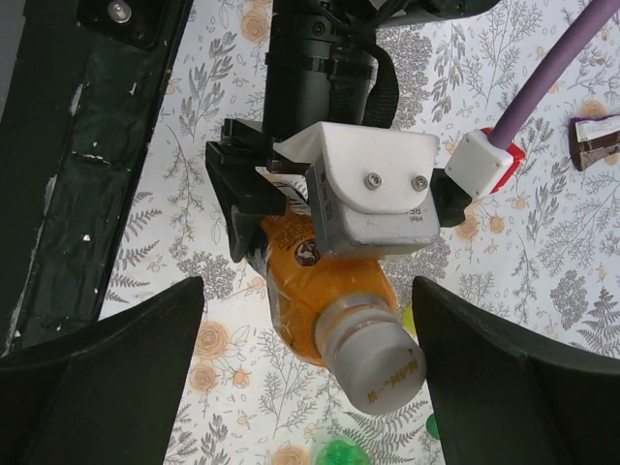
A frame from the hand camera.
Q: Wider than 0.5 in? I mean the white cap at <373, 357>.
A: Yes
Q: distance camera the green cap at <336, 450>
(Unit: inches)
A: 16.5
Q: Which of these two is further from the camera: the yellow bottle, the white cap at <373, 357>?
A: yellow bottle
